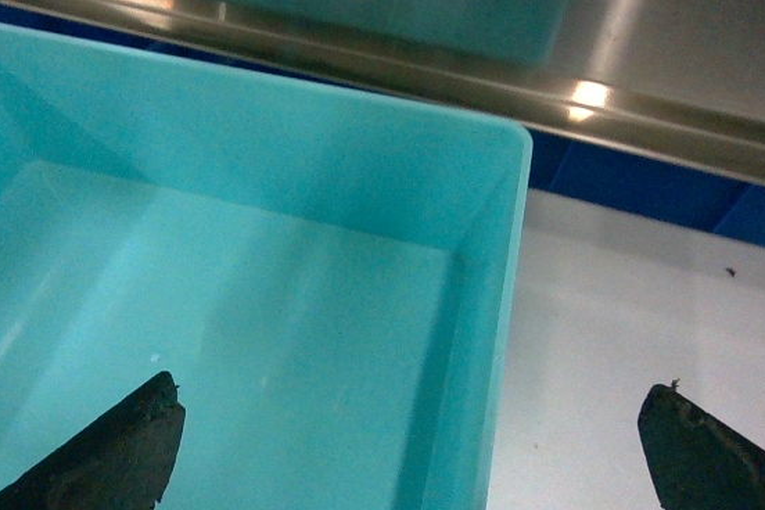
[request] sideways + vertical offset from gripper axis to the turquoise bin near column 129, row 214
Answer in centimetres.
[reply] Aligning the claw with the turquoise bin near column 129, row 214 in the gripper's frame takes 15.5 cm left and 7.4 cm down.
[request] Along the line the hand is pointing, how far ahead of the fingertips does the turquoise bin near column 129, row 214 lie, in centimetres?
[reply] 23.5 cm from the fingertips.
